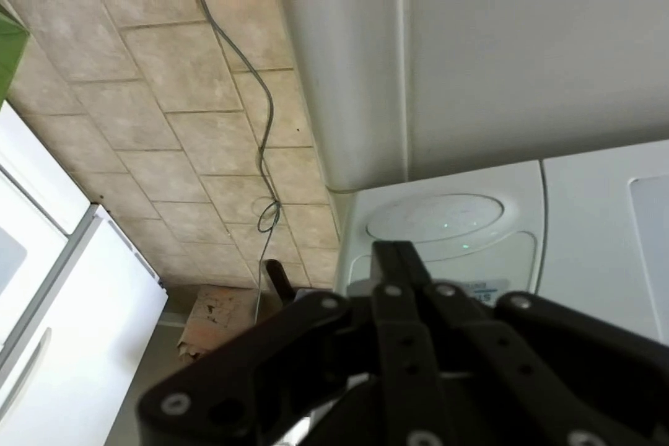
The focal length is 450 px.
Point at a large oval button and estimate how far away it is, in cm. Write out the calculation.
Location: (423, 218)
Edge pixels: (367, 224), (502, 211)
Apparent size = √((502 - 367)² + (224 - 211)²) = 136 px
Physical size ≈ 6.3 cm
Depth = focal length × physical size / apparent size = 450 × 6.3 / 136 = 20.8 cm
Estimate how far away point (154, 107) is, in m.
1.602
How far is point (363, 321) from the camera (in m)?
0.123
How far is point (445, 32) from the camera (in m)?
0.191
